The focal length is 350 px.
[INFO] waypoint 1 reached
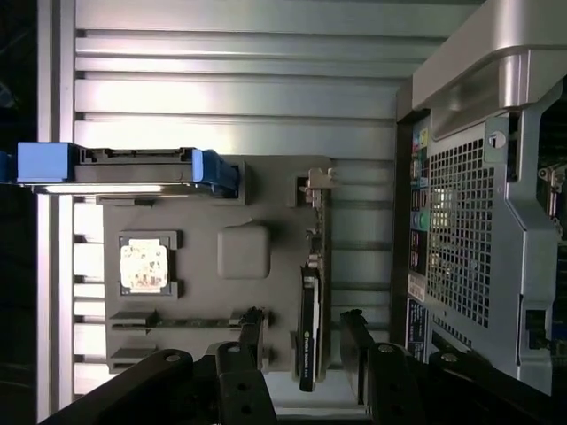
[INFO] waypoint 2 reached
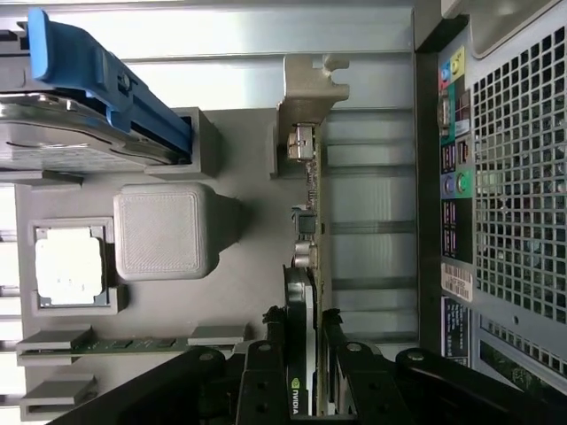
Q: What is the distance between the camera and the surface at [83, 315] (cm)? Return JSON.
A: {"result_cm": 24.1}
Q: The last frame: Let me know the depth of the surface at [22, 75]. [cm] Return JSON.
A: {"result_cm": 9.1}
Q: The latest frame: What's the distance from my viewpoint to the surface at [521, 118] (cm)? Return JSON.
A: {"result_cm": 15.0}
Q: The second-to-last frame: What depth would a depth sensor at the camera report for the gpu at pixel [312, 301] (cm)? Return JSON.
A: {"result_cm": 26.0}
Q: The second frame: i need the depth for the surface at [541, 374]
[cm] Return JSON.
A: {"result_cm": 15.2}
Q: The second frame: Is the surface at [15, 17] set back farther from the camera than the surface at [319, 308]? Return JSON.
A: {"result": true}
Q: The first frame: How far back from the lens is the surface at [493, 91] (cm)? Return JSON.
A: {"result_cm": 19.4}
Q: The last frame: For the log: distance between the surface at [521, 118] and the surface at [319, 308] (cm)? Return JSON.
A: {"result_cm": 12.0}
